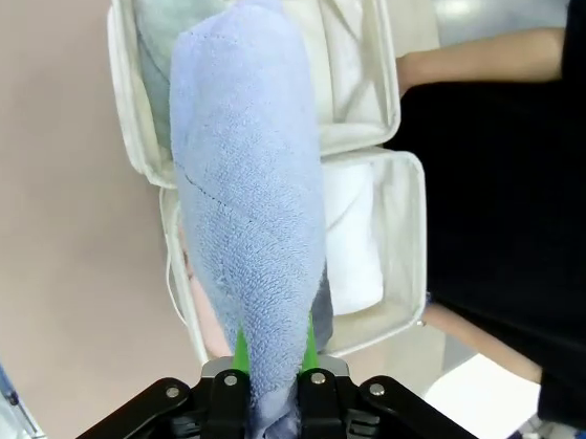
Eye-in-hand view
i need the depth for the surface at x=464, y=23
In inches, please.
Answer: 65.3 inches
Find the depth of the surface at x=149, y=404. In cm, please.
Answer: 8.9 centimeters
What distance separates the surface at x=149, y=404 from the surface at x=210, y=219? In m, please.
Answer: 0.073 meters
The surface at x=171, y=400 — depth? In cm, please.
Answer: 9.2 centimeters
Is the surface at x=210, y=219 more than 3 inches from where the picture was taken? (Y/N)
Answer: Y
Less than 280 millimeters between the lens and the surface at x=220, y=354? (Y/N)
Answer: N
